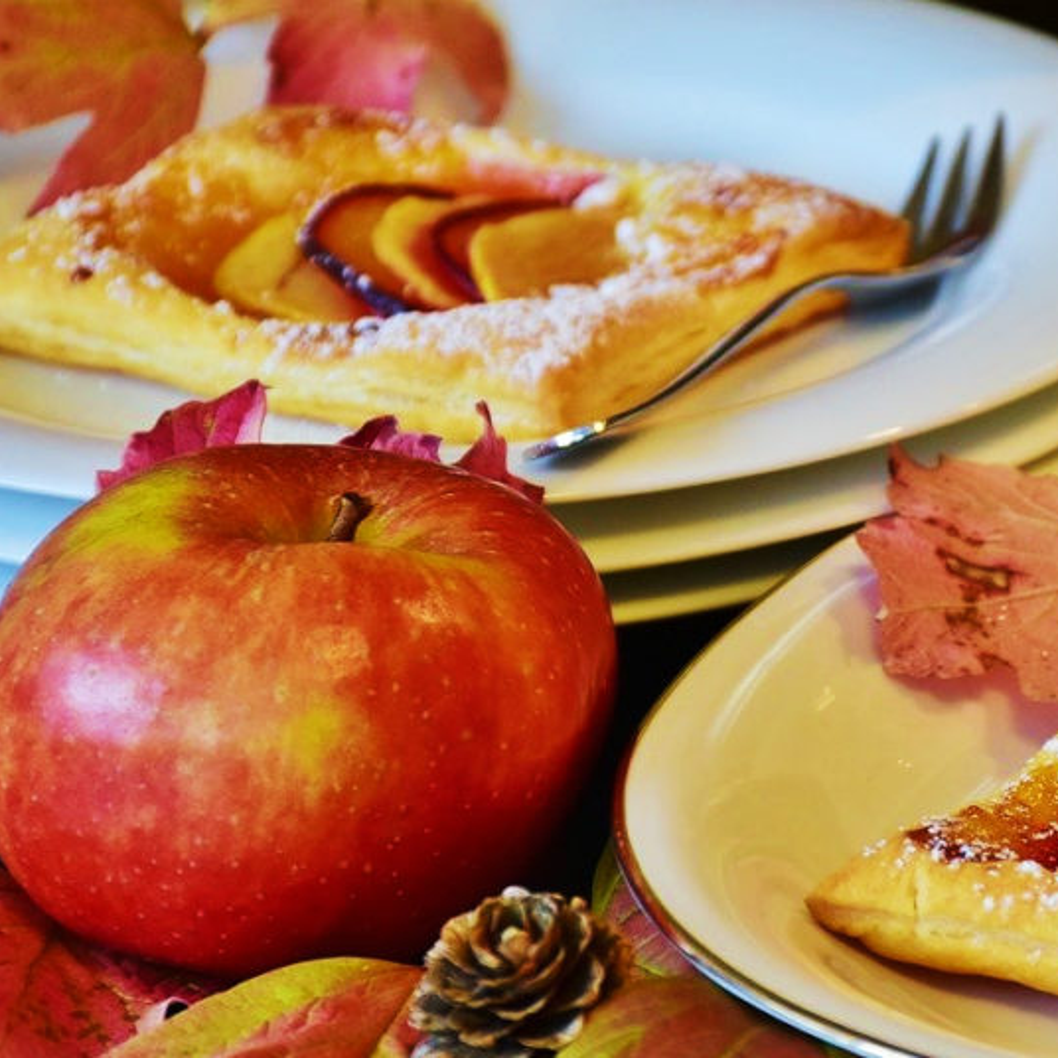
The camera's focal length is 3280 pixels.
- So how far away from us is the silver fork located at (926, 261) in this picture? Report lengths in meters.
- 0.521 m.
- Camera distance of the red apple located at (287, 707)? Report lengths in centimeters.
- 36.4 cm.
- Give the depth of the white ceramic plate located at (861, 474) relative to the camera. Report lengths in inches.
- 17.6 in.
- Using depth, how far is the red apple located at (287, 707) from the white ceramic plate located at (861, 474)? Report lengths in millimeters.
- 107 mm.
